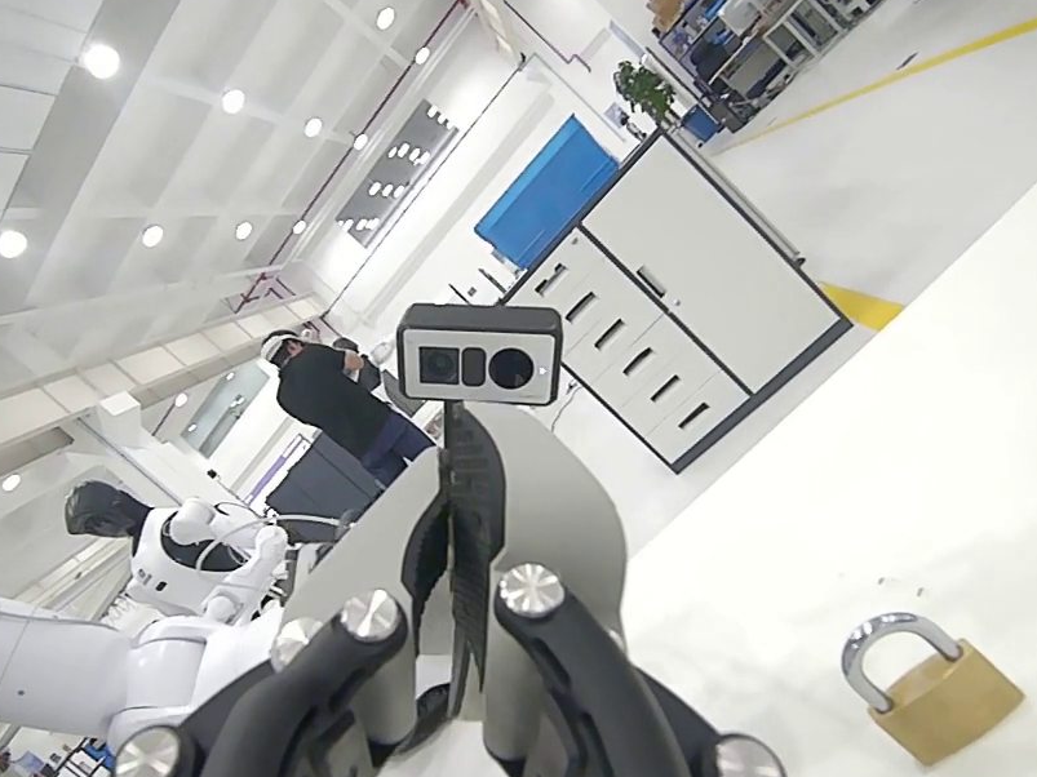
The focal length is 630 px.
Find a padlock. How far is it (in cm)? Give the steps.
Pixel: (947, 702)
Opposite edges: (860, 626), (981, 736)
Size in pixels = sqrt((981 - 860)^2 + (736 - 626)^2) = 164 px
Real size: about 5.9 cm
Depth = focal length * real size / size in pixels = 630 * 5.9 / 164 = 22.7 cm
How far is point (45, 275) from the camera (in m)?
4.232
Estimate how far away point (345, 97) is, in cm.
566.8
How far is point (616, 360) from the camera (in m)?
2.176
